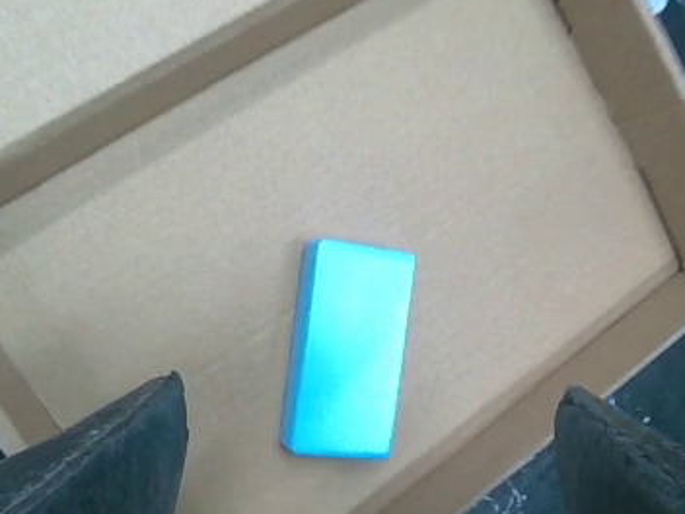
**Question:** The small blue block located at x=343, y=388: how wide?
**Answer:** approximately 3.1 cm

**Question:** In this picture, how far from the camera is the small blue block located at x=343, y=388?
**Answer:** approximately 20.5 cm

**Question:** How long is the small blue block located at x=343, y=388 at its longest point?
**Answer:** approximately 5.7 cm

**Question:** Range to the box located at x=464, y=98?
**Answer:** approximately 23.1 cm

